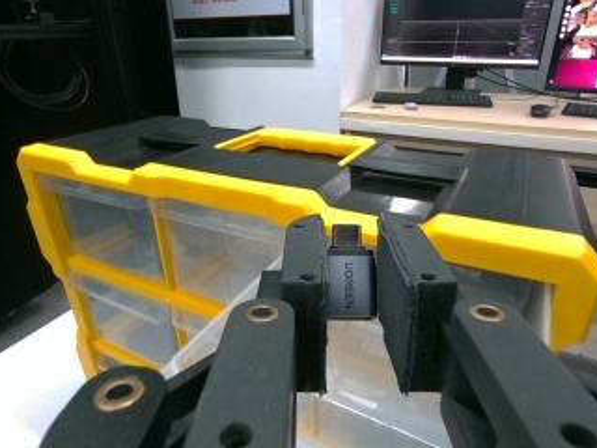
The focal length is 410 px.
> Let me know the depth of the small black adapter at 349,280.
It's about 9.2 centimeters away.
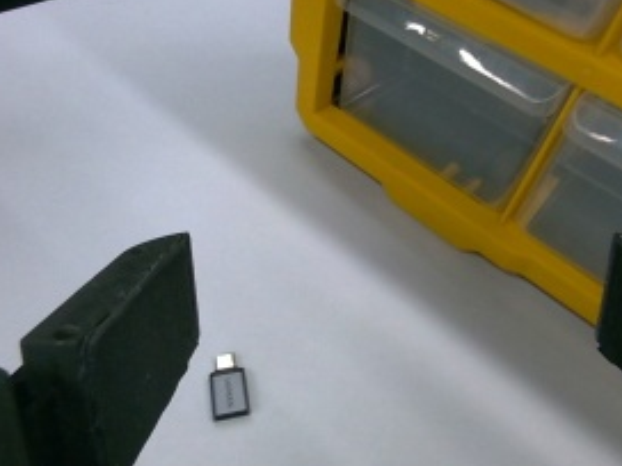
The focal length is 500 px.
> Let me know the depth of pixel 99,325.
It's about 6.9 centimeters away.
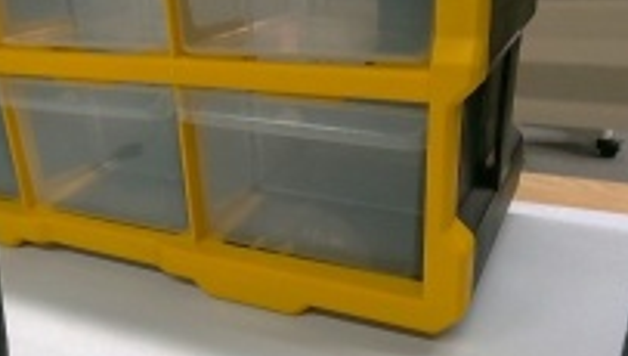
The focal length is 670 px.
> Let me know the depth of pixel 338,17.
It's about 26.9 centimeters away.
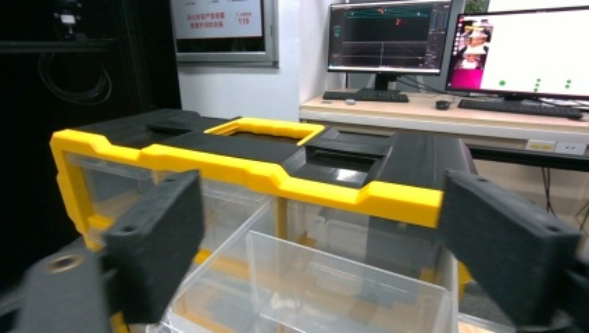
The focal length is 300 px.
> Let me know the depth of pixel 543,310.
It's about 6.1 centimeters away.
